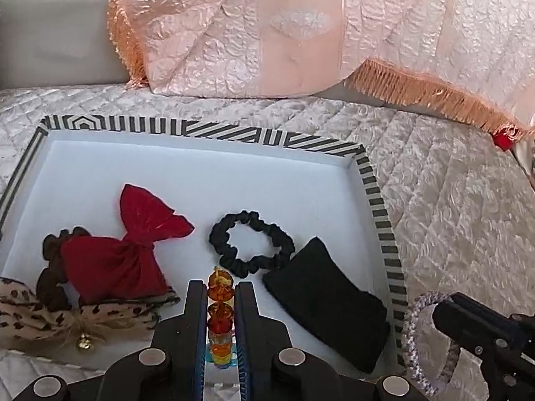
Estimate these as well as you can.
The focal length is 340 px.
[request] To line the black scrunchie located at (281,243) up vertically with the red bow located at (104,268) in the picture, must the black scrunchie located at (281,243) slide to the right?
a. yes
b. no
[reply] b. no
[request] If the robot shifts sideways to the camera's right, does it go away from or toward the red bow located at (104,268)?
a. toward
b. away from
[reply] b. away from
